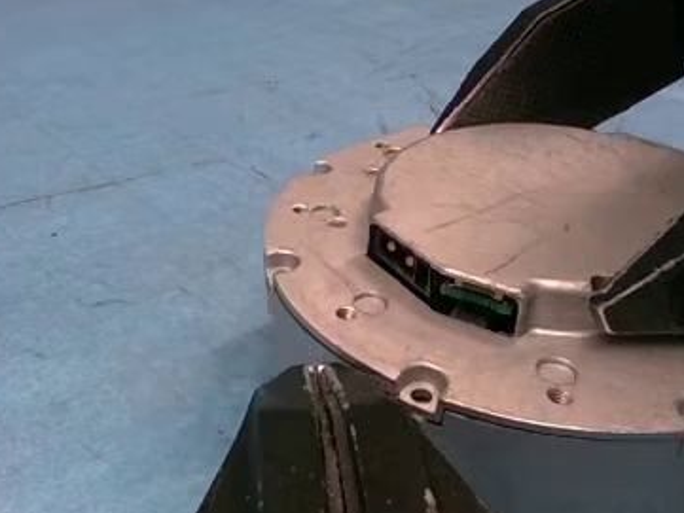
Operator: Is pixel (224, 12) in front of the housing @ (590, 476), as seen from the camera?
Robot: Nope.
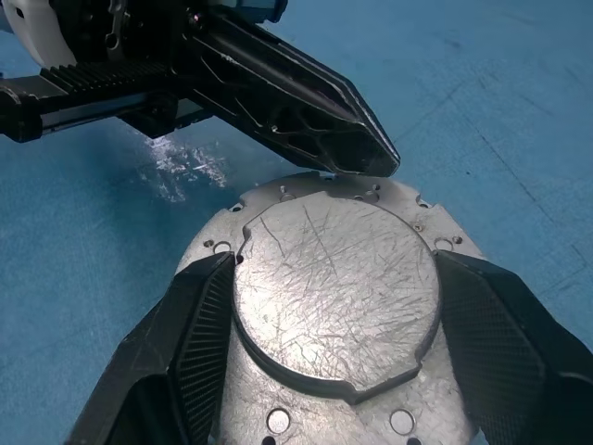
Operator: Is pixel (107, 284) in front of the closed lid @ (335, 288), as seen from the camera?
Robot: Nope.
